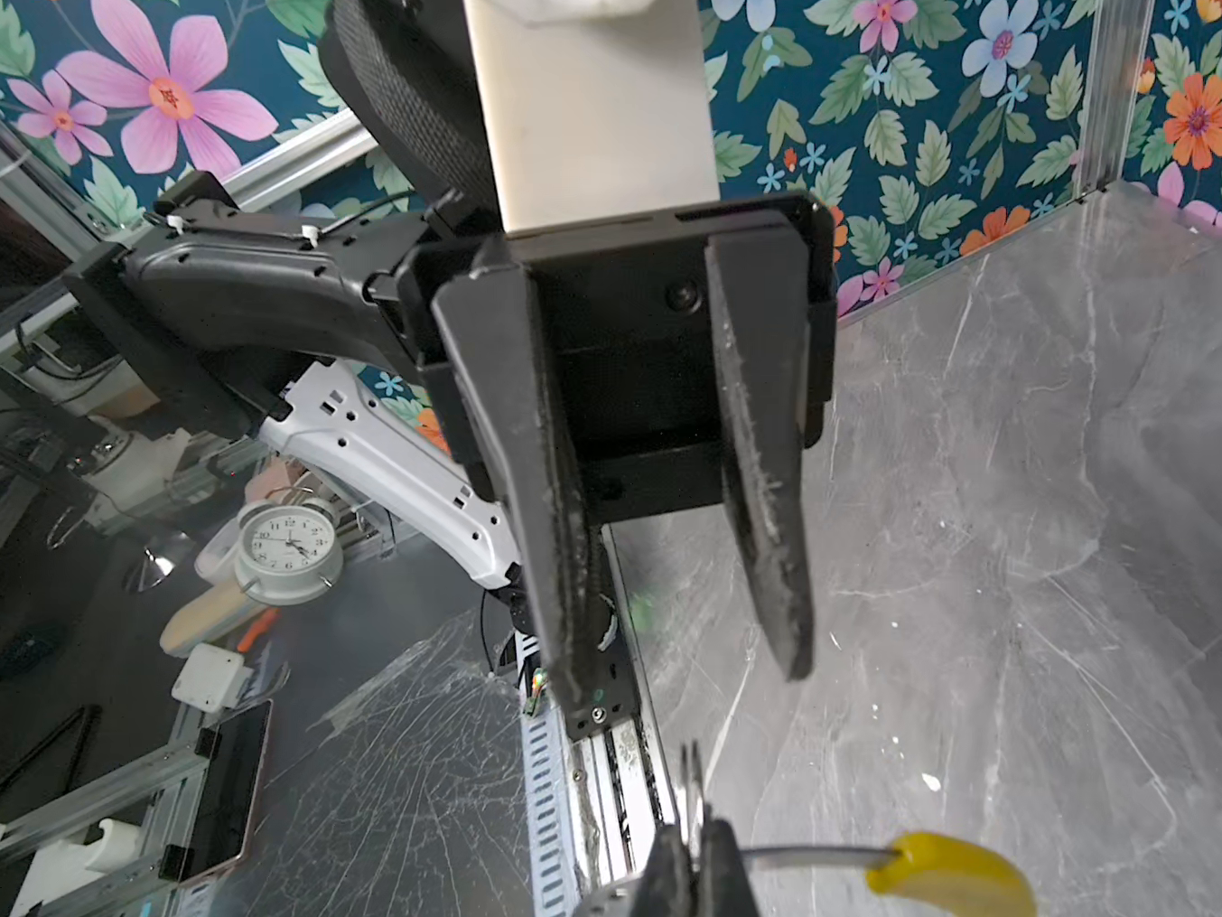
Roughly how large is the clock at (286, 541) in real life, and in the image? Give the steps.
Physical span ≈ 12.0 cm
Edges: (284, 504), (291, 604)
Apparent span = √((291 - 284)² + (604 - 504)²) = 100 px
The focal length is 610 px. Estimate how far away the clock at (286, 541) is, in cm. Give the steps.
Distance from the camera = focal length × physical span / apparent span = 610 × 12.0 / 100 = 73.2 cm
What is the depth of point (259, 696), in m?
0.709
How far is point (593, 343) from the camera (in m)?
0.137
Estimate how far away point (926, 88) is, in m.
0.681
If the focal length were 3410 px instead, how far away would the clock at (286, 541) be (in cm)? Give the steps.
Distance from the camera = focal length × physical span / apparent span = 3410 × 12.0 / 100 = 409.2 cm
